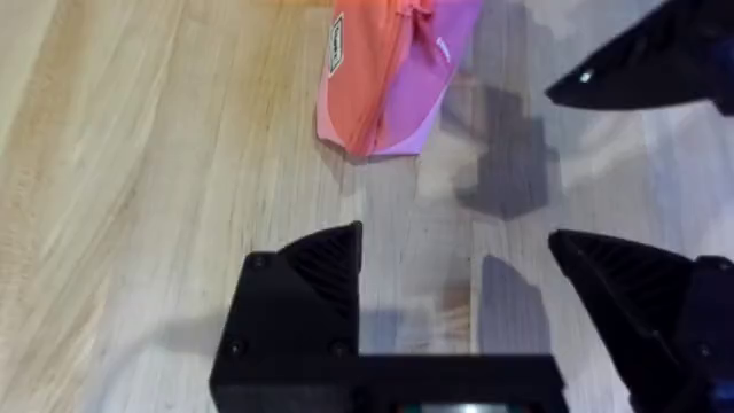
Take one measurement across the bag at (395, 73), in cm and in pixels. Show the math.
Real span: about 8.6 cm
Opposite edges: (325, 61), (448, 83)
Apparent span = sqrt((448 - 325)^2 + (83 - 61)^2) = 125 px
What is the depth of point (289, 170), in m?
0.292
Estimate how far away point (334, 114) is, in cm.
27.2
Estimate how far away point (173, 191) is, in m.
0.281
